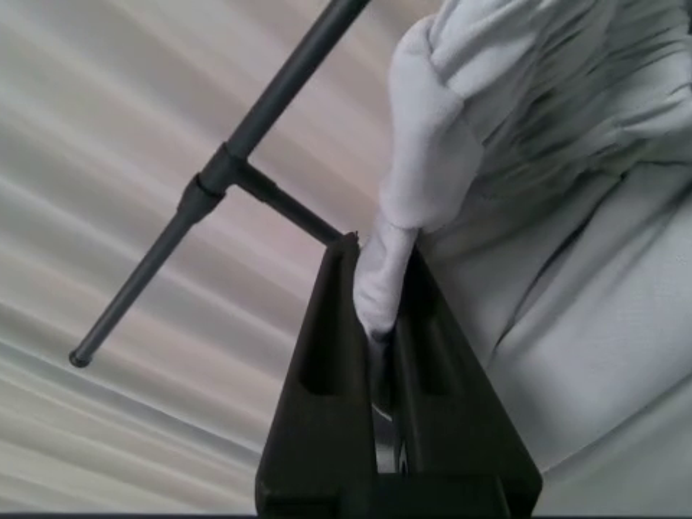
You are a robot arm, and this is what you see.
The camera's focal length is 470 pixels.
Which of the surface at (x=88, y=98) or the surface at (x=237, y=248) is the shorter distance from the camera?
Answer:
The surface at (x=88, y=98) sits closer.
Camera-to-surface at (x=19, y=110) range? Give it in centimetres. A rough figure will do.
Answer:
It's roughly 95 centimeters from the lens.
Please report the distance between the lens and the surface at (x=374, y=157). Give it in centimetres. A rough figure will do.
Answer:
110 centimeters.
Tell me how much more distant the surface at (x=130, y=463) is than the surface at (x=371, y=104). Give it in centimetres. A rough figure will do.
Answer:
The gap is 56 centimeters.
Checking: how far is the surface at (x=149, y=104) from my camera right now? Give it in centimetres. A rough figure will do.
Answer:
About 97 centimeters.
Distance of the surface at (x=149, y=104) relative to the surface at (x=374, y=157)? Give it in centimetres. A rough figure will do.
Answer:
roughly 51 centimeters
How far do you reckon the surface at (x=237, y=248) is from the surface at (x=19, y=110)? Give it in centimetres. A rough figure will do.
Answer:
It comes to 56 centimeters.
